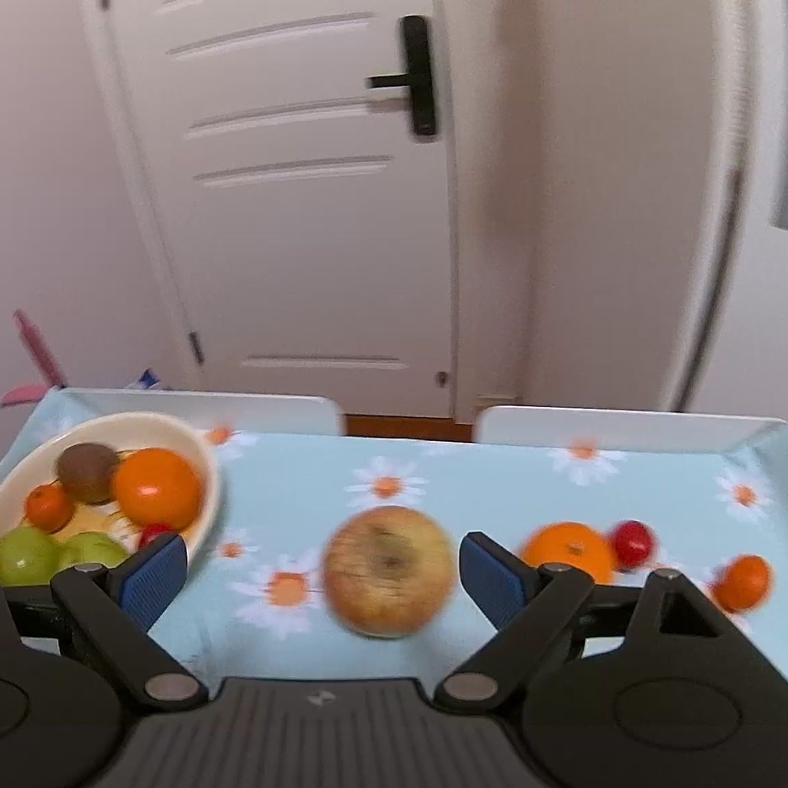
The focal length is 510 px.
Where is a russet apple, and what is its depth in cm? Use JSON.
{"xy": [388, 571], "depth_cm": 24.3}
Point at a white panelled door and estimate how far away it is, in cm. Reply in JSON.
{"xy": [313, 239], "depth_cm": 119.7}
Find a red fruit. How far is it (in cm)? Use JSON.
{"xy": [633, 542], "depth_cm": 26.1}
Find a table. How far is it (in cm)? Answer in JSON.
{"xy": [517, 478], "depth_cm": 34.1}
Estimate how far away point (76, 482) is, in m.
0.355
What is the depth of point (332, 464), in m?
0.379
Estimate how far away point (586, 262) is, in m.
0.643
